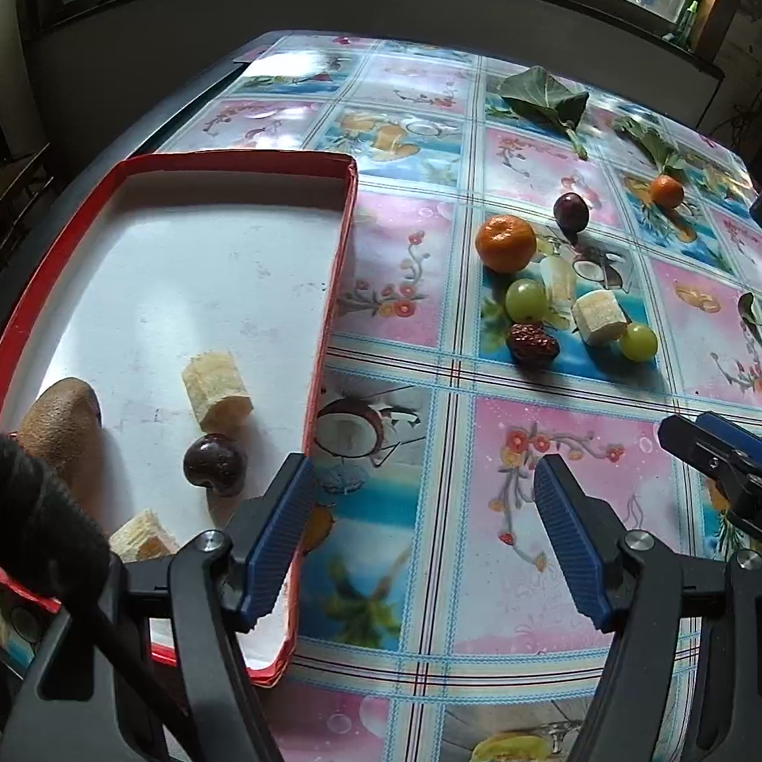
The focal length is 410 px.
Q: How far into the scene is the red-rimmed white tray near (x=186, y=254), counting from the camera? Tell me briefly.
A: Looks like 0.221 metres.
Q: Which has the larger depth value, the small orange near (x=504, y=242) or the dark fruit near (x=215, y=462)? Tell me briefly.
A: It's the small orange.
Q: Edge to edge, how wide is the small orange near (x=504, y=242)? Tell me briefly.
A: Roughly 0.037 metres.
